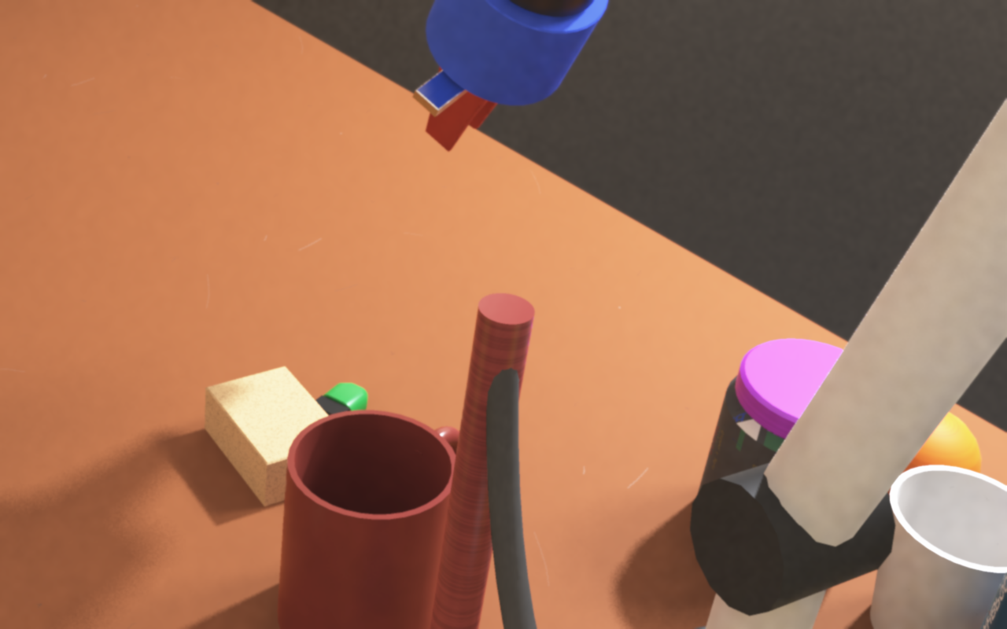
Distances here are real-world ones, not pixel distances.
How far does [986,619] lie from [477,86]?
1.081 ft

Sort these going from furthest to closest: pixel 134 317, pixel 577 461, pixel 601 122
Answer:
pixel 601 122, pixel 134 317, pixel 577 461

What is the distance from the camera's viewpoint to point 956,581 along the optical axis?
621 mm

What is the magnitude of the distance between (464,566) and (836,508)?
5.57 inches

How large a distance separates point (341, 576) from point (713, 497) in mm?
164

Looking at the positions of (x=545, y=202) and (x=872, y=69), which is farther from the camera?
(x=872, y=69)

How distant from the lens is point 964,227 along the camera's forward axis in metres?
0.415

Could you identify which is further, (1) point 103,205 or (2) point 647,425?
(1) point 103,205

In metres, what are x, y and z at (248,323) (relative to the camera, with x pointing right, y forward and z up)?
(-0.158, 0.832, -0.006)

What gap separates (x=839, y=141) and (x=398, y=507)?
2952mm

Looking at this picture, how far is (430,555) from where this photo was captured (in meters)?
0.589

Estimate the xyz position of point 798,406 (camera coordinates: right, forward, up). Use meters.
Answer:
(0.145, 0.659, -0.045)

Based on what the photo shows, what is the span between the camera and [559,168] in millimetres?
3053

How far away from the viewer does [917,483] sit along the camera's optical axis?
67.2cm

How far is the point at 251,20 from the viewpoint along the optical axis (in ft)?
4.100

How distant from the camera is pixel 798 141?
3366 millimetres

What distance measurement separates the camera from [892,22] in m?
4.266
